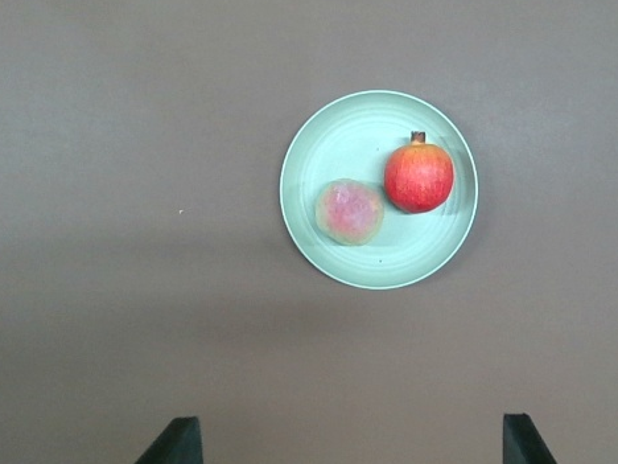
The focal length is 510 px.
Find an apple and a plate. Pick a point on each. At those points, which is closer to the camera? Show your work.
Apple: pixel (419, 169), depth ≈ 53.2 cm
Plate: pixel (346, 143), depth ≈ 59.3 cm
Depths: 53.2 < 59.3
Closer to the camera: apple
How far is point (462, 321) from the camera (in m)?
0.622
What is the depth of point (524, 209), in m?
0.607
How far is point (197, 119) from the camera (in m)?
0.597
